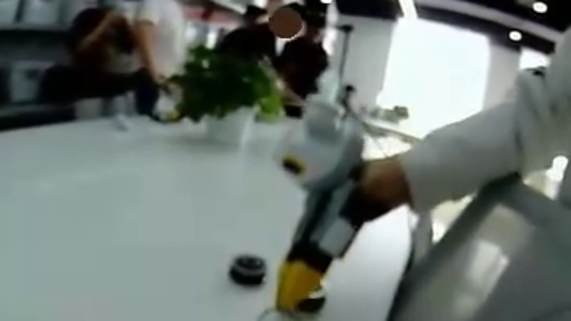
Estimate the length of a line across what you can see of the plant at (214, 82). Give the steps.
Physical span ~ 28.6 cm
Edges: (178, 85), (274, 78)
Apparent span = sqrt((274 - 178)**2 + (85 - 78)**2) = 96 px
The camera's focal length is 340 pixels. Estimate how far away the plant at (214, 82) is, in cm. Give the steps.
Distance from the camera = focal length * physical span / apparent span = 340 * 28.6 / 96 = 101.3 cm
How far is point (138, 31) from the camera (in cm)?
144.2
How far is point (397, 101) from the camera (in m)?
4.944
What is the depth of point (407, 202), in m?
0.336
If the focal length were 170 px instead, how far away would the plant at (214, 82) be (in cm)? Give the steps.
Distance from the camera = focal length * physical span / apparent span = 170 * 28.6 / 96 = 50.6 cm
